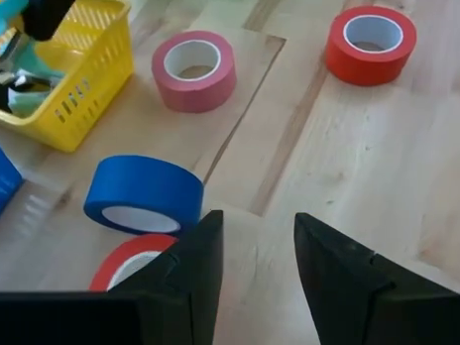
If this picture were projected onto a translucent screen, which side would the red tape roll at (x=373, y=32) be on for someone watching from behind it: left or right?
left
Drag the red tape roll at (x=373, y=32) horizontally toward the nearest side edge of the frame. Which of its sides is at the back, right or left?
left
To bring the camera into contact with one of the red tape roll at (x=373, y=32) or the blue tape roll at (x=144, y=199), which needs less travel?
the blue tape roll
